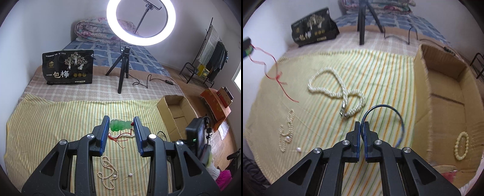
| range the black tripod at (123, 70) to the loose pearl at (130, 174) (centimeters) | 38 |
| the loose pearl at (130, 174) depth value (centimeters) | 19 |
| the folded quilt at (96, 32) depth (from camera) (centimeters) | 82 |
